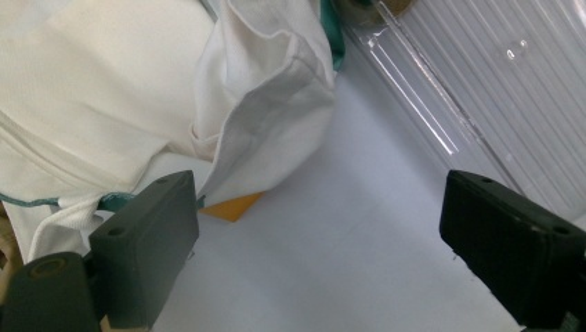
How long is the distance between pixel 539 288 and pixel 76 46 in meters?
0.277

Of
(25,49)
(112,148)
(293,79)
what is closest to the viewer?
(293,79)

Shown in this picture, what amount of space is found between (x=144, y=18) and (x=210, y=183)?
0.149 m

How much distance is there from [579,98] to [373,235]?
171 mm

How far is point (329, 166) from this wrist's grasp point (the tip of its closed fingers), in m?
0.114

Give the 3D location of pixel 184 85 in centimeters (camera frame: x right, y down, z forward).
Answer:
(-7.7, -5.9, 21.5)

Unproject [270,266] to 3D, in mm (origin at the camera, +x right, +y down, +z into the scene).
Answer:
(-17, 80, 241)

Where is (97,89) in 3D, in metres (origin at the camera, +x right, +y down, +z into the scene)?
(-0.139, -0.056, 0.214)

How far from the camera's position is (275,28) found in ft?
0.426

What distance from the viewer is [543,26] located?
0.654 feet

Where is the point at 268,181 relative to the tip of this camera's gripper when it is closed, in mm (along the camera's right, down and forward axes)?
(-22, 0, 54)

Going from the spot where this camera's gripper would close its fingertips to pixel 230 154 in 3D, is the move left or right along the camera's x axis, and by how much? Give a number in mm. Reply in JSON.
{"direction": "left", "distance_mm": 35}

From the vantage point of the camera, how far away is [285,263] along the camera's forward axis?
24.0 centimetres

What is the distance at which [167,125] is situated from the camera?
0.219 meters

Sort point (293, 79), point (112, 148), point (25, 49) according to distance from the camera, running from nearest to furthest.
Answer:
point (293, 79)
point (112, 148)
point (25, 49)

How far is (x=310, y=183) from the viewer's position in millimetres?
227

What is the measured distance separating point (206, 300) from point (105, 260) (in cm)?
21.1

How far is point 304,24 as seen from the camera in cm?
14.7

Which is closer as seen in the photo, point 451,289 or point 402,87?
point 402,87

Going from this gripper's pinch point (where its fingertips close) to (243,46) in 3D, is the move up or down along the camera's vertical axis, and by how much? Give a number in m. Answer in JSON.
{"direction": "up", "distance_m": 0.066}

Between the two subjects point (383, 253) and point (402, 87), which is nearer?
point (402, 87)

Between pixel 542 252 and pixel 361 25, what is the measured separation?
0.182m

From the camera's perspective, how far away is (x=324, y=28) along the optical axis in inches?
6.45

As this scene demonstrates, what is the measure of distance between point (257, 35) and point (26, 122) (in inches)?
6.11

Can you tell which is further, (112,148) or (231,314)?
(231,314)

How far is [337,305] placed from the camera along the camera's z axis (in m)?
0.244

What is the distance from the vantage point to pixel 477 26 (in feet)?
0.659
